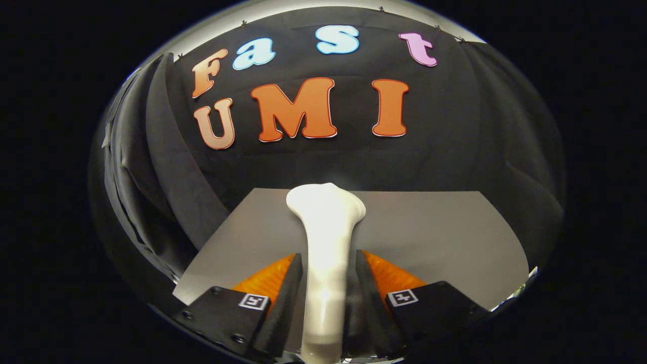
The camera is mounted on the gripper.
Please report the distance between the lens and the grey desk at x=445, y=237. Reply in plain English. Roughly 18.7 cm.
Measure the grey desk at x=445, y=237 to the black cloth wall at x=455, y=151, straight line. Reply in plain English. It comes to 78.4 cm.
How far does the black cloth wall at x=455, y=151 lie from the point of view of this shot? Reply in plain English. 68.5 cm from the camera.
I'd like to know the distance between the surface at x=445, y=151 and the surface at x=198, y=138. Reply in plain English. Around 139.8 cm, point to point.
Looking at this photo, what's the depth of the surface at x=445, y=151? Reply in plain English. About 69.7 cm from the camera.
From the camera's point of view, which is nearer: the surface at x=379, y=299 or the surface at x=198, y=138? Reply in plain English. That's the surface at x=379, y=299.
What's the depth of the surface at x=368, y=162 in this frame? Reply in plain English. 78.1 cm, roughly.
Find out if the surface at x=238, y=153 is farther than 31 cm from the camera
True or false? True.
